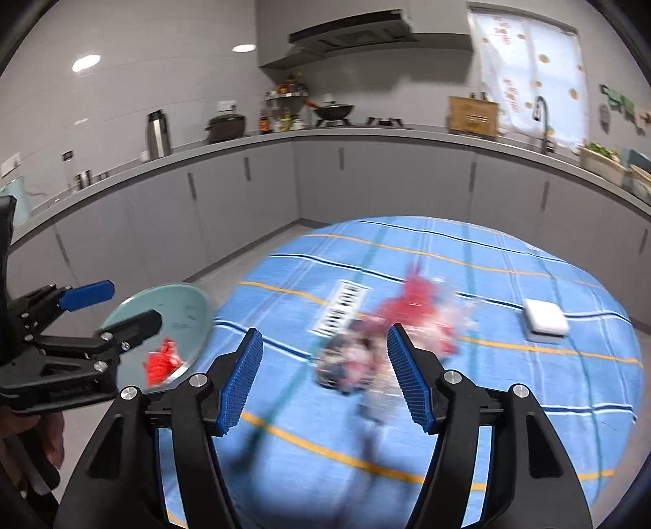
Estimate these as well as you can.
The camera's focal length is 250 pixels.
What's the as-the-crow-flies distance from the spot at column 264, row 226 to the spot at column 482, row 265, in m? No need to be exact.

1.56 m

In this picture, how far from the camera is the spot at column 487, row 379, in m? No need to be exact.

0.18 m

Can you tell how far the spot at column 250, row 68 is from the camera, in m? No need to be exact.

1.65 m

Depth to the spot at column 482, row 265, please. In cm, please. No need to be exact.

34 cm

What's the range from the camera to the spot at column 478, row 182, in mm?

1092 mm

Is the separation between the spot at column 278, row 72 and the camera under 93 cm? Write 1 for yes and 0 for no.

0

